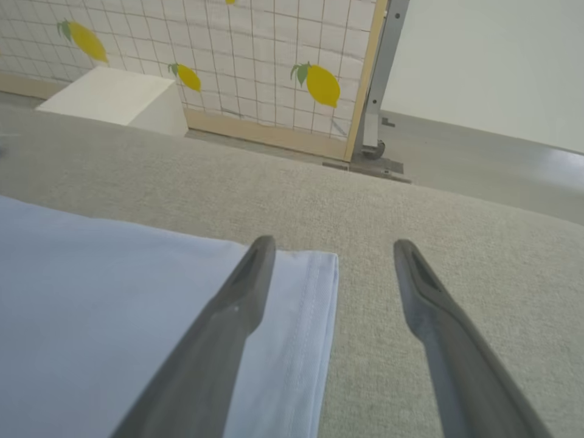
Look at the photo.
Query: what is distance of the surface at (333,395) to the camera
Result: 0.153 m
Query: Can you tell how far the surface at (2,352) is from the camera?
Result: 0.161 m
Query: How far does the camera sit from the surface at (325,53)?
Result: 0.628 m
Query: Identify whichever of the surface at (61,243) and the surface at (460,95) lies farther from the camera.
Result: The surface at (460,95)
